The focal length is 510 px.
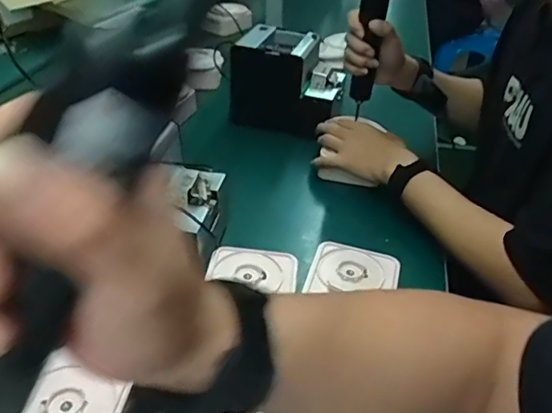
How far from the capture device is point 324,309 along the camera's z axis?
288 millimetres

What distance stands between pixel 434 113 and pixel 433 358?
0.599m

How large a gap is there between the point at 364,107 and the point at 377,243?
25.4cm

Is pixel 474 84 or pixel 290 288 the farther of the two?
pixel 474 84

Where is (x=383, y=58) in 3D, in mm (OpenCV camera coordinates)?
(156, -215, 734)

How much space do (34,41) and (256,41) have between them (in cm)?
66.6

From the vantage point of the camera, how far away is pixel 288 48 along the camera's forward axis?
2.965 ft

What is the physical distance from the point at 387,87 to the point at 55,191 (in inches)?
28.80

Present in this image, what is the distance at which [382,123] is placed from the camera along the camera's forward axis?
0.856m

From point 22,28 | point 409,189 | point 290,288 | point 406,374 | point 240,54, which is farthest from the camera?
point 22,28

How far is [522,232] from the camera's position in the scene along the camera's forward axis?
0.543 metres

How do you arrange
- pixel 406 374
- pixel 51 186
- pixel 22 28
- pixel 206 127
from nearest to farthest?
pixel 51 186 → pixel 406 374 → pixel 206 127 → pixel 22 28

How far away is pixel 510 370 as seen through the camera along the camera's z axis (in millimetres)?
287

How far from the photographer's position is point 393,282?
1.866 feet

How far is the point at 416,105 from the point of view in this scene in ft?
2.694

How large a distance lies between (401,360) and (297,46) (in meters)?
0.690

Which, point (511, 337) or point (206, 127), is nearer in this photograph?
point (511, 337)

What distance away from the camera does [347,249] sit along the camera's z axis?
598mm

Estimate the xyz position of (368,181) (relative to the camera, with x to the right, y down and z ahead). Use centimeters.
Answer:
(13.6, -3.7, 74.8)

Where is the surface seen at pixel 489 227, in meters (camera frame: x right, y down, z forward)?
(0.249, 0.024, 0.592)

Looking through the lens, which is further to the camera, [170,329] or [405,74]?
[405,74]

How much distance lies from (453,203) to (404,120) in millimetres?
258

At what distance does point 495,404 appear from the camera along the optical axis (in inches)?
11.42
